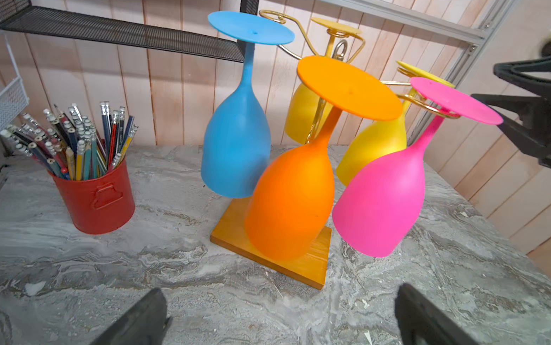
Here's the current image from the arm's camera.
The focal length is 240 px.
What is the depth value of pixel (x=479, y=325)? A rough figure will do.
44cm.
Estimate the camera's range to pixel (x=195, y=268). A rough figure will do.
40cm.
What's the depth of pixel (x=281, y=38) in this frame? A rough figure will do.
20cm.
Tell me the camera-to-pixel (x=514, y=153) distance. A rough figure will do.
67cm.
